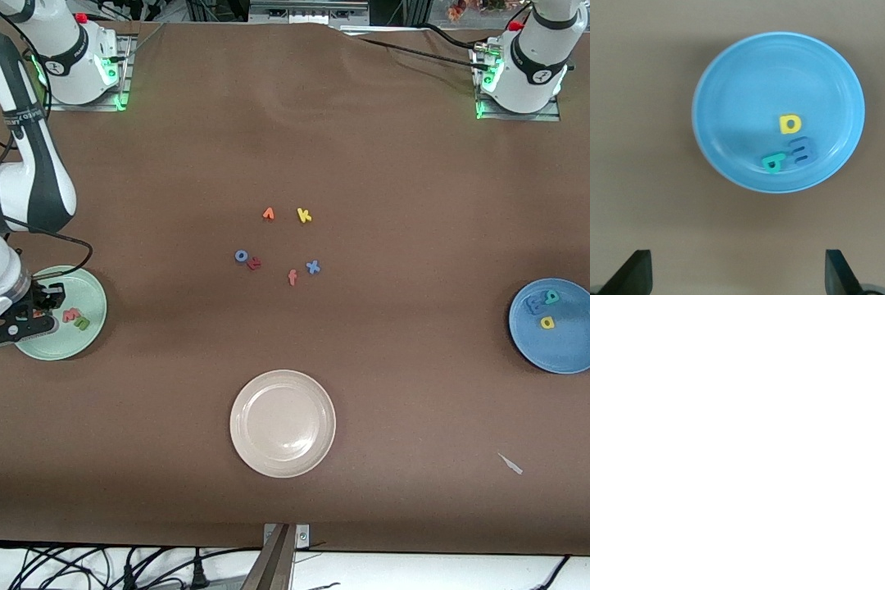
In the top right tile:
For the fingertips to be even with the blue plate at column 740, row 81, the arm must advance 18.0 cm.
